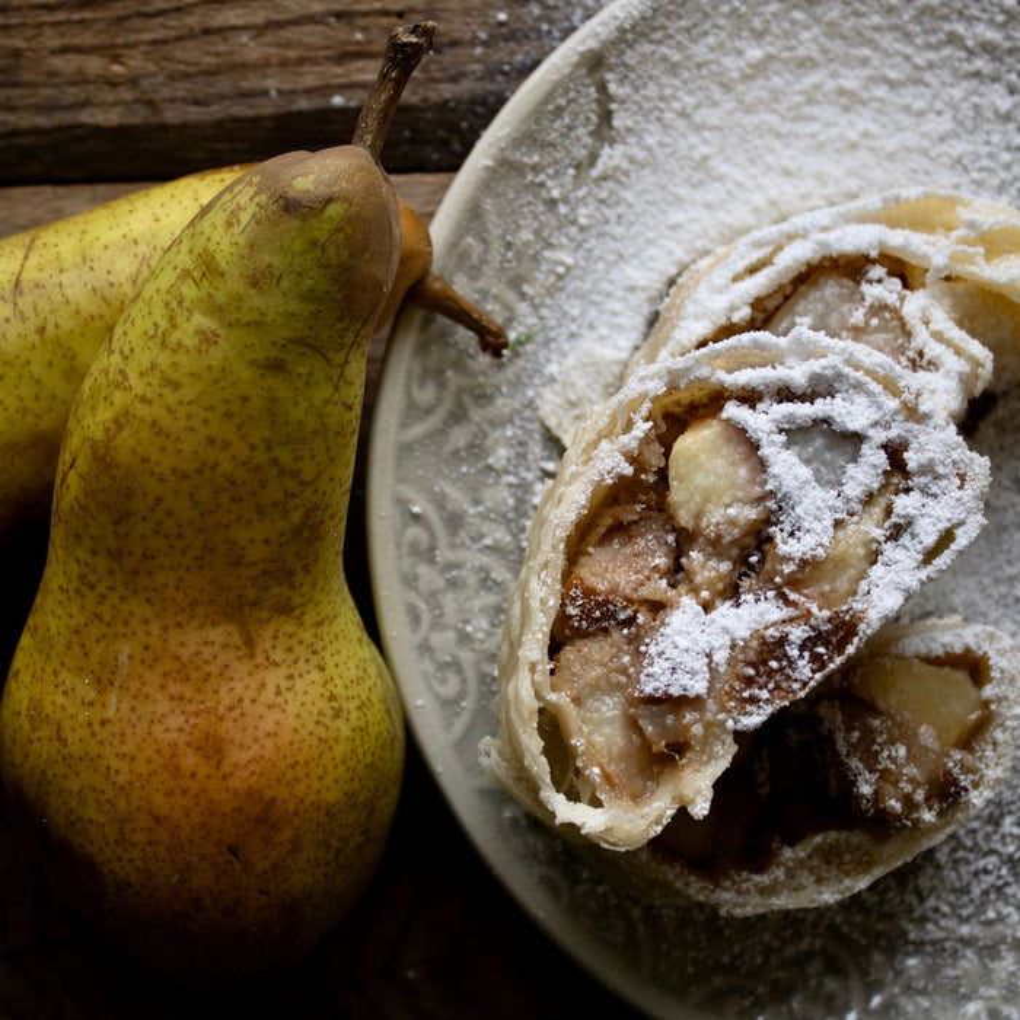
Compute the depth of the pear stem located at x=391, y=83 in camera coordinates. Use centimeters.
~30.3 centimetres.
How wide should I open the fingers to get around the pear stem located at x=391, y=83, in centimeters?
~0.5 centimetres.
